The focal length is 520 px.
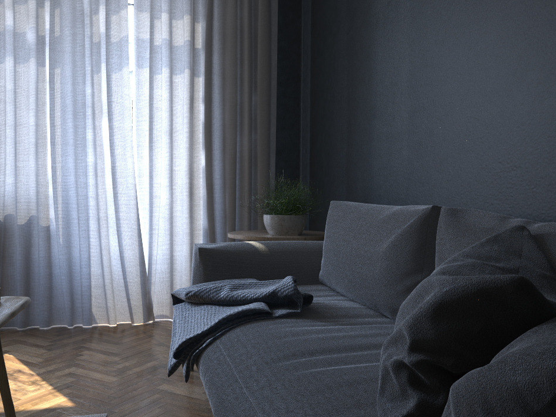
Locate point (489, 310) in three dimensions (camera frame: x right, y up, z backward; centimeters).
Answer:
(31, -15, -76)

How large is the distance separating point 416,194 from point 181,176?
66.5 inches

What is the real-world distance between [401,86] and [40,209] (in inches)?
87.1

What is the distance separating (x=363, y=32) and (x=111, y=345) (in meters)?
2.15

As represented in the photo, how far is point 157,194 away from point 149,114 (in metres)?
0.51

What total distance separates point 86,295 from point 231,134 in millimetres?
1364

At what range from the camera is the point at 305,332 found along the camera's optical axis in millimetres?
1514

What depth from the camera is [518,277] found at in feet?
2.33

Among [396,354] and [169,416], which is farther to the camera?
[169,416]

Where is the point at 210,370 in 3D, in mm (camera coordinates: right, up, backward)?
(-189, -455, -1467)

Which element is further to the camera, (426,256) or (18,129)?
(18,129)

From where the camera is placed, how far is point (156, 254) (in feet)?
11.0

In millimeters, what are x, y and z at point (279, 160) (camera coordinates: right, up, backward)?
(13, 344, -3773)

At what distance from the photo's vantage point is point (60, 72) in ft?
10.4

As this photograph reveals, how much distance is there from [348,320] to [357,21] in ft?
5.93

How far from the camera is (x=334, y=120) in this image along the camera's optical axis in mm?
3179

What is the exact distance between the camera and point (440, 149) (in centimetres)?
206

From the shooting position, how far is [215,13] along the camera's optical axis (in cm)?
344

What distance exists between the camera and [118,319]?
3317 millimetres

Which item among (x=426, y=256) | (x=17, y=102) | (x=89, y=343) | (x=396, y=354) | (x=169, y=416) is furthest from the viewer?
(x=17, y=102)

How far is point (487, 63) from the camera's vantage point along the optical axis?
179 cm

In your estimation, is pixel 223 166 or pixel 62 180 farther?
pixel 223 166

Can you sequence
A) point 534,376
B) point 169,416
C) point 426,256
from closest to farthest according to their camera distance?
point 534,376
point 426,256
point 169,416
